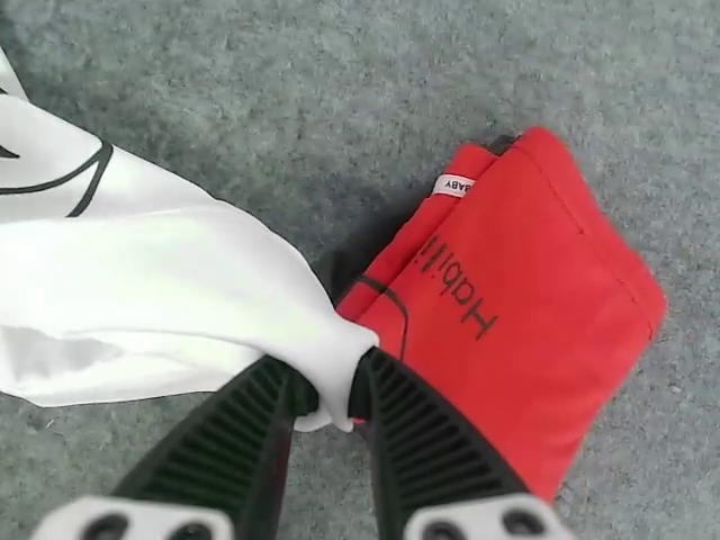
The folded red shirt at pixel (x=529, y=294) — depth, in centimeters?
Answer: Depth: 27.0 centimeters.
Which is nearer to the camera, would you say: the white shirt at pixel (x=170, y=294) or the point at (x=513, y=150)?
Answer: The white shirt at pixel (x=170, y=294) is in front.
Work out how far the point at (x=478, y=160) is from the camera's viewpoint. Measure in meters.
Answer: I'd estimate 0.254 meters.
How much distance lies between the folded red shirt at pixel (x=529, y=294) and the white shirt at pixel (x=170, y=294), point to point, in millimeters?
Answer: About 196 millimeters, straight-line.
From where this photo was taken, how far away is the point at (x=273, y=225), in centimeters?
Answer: The depth is 26.6 centimeters.
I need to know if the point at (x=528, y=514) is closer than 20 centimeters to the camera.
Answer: Yes
